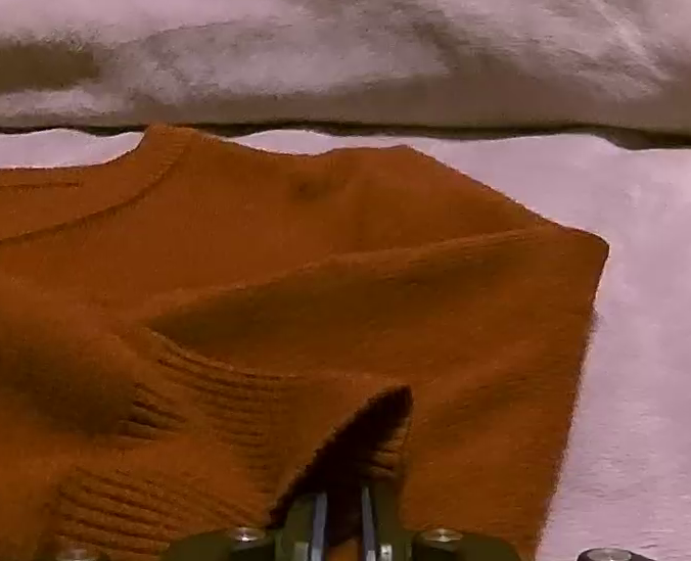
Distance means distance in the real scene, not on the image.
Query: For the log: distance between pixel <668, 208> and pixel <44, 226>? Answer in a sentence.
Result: The direct distance between pixel <668, 208> and pixel <44, 226> works out to 253 millimetres.
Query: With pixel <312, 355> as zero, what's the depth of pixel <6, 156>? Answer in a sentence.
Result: The depth offset of pixel <6, 156> relative to pixel <312, 355> is 126 millimetres.
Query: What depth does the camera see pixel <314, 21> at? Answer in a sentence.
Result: The image puts pixel <314, 21> at a depth of 342 millimetres.
